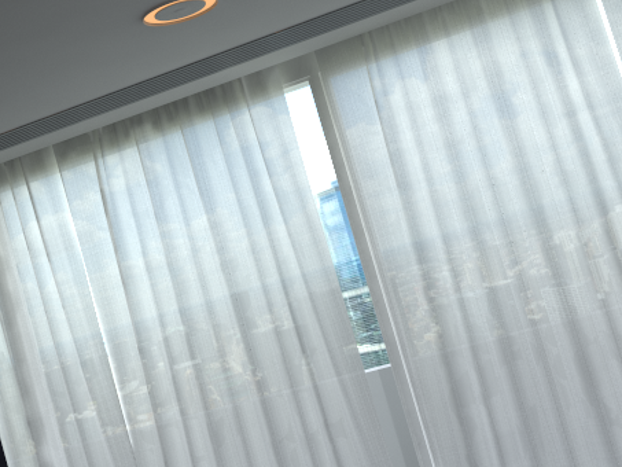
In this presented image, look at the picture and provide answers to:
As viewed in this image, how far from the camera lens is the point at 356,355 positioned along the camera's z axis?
505cm

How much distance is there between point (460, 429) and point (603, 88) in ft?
4.66

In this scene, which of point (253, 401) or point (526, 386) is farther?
point (253, 401)

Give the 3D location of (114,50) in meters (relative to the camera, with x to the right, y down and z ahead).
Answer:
(-0.67, -0.63, 4.10)

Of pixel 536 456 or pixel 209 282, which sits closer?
pixel 536 456

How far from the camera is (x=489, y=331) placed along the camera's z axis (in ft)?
16.1

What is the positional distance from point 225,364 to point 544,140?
1.60 m

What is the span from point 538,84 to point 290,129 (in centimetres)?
103

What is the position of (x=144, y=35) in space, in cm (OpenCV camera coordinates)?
(-56, -67, 403)

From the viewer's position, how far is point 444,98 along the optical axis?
488 cm

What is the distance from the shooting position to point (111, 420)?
5.35 meters

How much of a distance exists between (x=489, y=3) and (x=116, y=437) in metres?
2.44

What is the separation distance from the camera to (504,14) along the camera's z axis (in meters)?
4.87

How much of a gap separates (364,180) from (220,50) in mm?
863

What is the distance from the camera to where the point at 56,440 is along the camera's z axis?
5.45 meters

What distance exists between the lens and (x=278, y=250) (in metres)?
5.10

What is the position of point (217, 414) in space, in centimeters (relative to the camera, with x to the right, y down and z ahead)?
(-40, 77, 520)

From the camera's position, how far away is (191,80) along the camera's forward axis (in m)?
4.85

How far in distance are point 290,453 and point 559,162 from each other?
162 centimetres

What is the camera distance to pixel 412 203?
4884mm
